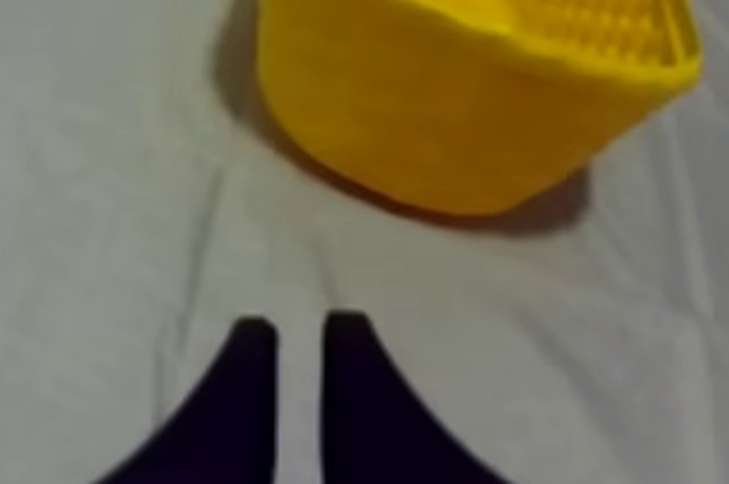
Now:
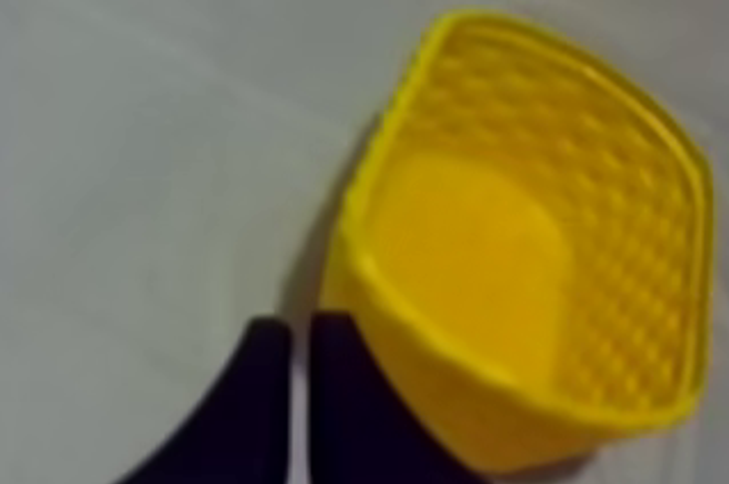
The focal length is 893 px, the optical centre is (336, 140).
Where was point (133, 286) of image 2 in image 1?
[45, 61]
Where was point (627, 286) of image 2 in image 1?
[584, 20]
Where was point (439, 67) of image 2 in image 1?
out of view
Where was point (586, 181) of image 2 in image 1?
out of view
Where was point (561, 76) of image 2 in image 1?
out of view
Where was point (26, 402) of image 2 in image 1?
out of view
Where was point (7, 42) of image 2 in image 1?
out of view
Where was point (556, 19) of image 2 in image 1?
out of view
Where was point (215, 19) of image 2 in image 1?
out of view
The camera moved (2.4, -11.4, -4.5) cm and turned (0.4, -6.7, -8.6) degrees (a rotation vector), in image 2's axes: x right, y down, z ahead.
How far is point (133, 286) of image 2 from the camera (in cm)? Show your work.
In image 1: (45, 61)
Lens distortion: too large to triangulate
Depth ≈ 40.9 cm
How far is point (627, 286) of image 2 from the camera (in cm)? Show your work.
In image 1: (584, 20)
Lens distortion: too large to triangulate
Depth ≈ 46.1 cm
